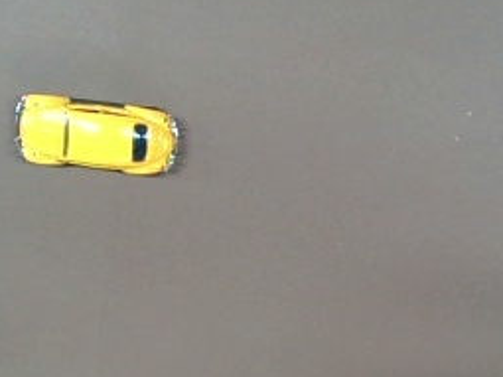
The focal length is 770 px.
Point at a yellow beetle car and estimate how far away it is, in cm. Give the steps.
Position in the image: (62, 131)
Edge pixels: (16, 126), (181, 144)
Size in pixels = √((181 - 16)² + (144 - 126)²) = 166 px
Real size ≈ 11.2 cm
Distance from the camera = focal length · real size / size in pixels = 770 · 11.2 / 166 = 52.0 cm
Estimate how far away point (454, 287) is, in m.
0.569
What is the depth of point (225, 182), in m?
0.551
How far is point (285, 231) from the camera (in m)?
0.560
